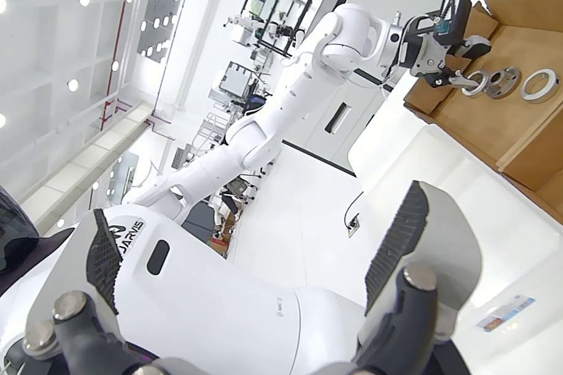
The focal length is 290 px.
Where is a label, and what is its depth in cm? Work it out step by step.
Pixel: (517, 303)
Edge pixels: (481, 328), (527, 297)
Size in pixels = √((527 − 481)² + (328 − 297)²) = 55 px
True size ≈ 6.7 cm
Distance from the camera = focal length × true size / size in pixels = 290 × 6.7 / 55 = 35.3 cm
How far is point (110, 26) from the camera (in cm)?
606.0
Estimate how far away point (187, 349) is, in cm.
39.8
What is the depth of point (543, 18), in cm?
40.1
